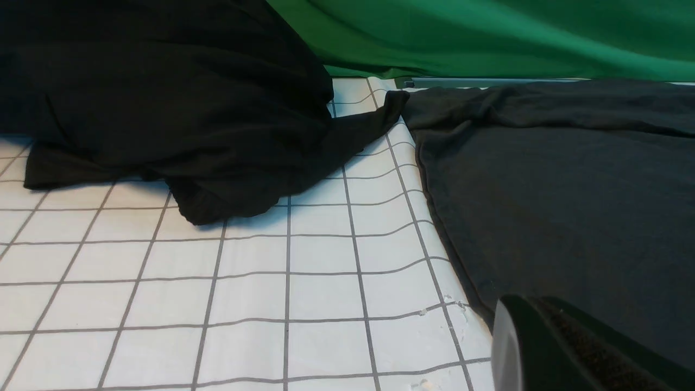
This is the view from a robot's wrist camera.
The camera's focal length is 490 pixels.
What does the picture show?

A white surface with a dark grid has black fabric lying over it on the left and a dark cloth on the right, with green material behind and part of a gripper at the bottom edge.

Distance of pixel (124,94) from the lens? (Unit: m) Answer in a sentence.

That's 0.353 m.

What distance separates the tablecloth at (245,299) from the camera? (Unit: m) Tell me briefly.

About 0.296 m.

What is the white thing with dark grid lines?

It is a white surface, likely a sheet or cloth, marked with a grid of dark lines.

Say the depth of pixel (561,340). (Unit: m) Tell me briefly.

Approximately 0.095 m.

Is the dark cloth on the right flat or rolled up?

Flat

